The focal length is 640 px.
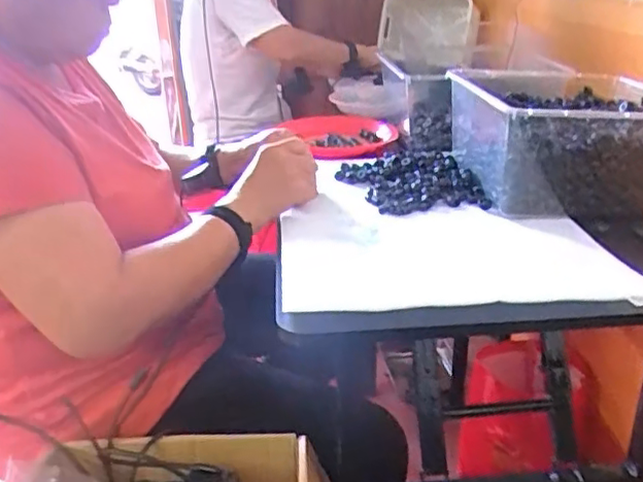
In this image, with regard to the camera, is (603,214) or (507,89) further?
(507,89)

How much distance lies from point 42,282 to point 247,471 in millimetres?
298

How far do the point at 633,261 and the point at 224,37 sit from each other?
4.174 feet

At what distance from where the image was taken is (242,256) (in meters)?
0.869

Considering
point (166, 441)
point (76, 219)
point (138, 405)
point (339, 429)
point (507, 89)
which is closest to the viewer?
point (76, 219)

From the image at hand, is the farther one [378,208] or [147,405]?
[378,208]

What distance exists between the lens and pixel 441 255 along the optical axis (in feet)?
2.835

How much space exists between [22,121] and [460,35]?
64.19 inches

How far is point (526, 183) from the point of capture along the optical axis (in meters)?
0.799

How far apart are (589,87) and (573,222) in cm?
34.8

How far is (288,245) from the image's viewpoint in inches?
30.28

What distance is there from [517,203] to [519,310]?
9.50 inches

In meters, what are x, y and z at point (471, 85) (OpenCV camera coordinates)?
(0.249, -0.257, 1.045)

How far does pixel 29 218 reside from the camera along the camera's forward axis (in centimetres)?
64.1

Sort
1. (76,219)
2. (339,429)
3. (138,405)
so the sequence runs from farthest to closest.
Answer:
(339,429) > (138,405) > (76,219)

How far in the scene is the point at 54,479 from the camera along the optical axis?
2.045 ft

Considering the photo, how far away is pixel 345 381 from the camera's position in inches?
34.37

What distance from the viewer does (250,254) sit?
87.2cm

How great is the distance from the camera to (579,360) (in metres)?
1.359

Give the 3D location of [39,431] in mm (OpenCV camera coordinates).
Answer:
(-314, 212, 723)

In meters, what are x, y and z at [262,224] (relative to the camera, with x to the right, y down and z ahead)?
(-0.078, -0.022, 0.840)

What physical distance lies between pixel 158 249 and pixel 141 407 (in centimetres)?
21.5

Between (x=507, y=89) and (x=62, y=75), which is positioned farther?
(x=507, y=89)
